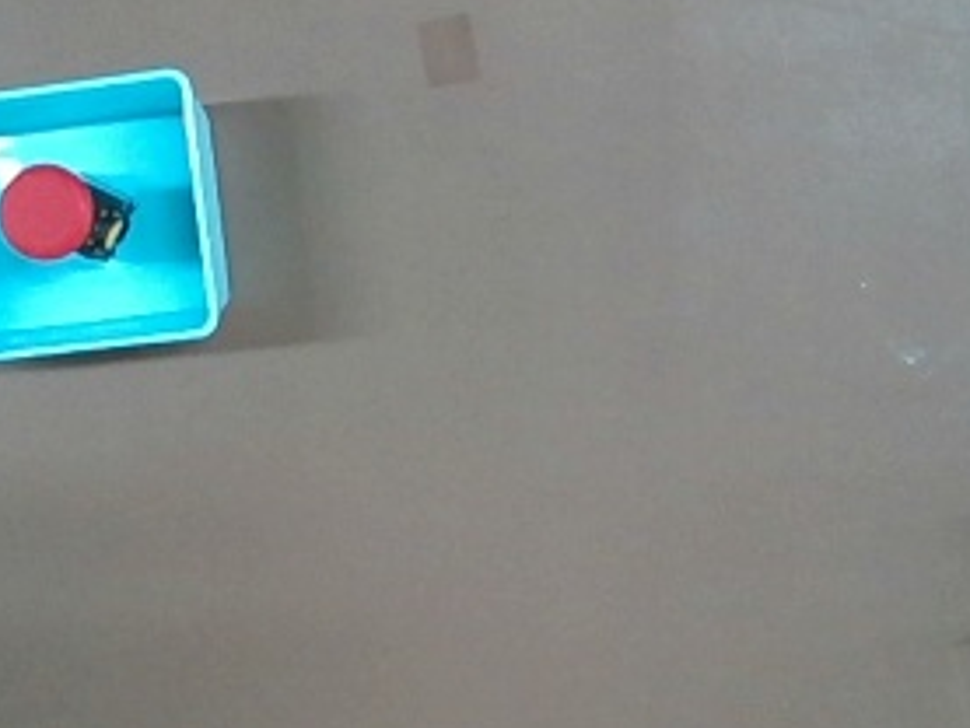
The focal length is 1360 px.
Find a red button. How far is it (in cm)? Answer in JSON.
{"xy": [47, 211], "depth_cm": 53.6}
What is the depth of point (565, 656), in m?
0.61
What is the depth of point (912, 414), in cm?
59.6
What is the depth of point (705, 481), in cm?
60.3
